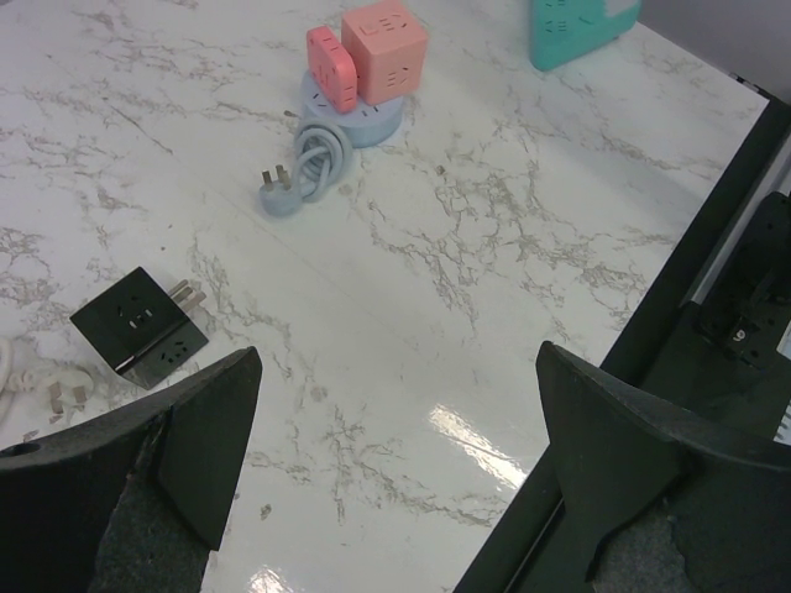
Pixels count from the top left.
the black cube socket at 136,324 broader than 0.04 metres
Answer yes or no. yes
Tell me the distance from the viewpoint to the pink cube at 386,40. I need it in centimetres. Close to 42.0 centimetres.
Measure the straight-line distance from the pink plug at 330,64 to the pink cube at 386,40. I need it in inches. roughly 2.1 inches
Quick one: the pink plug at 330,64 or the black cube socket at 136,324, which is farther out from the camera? The pink plug.
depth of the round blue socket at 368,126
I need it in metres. It's 0.459 metres away.
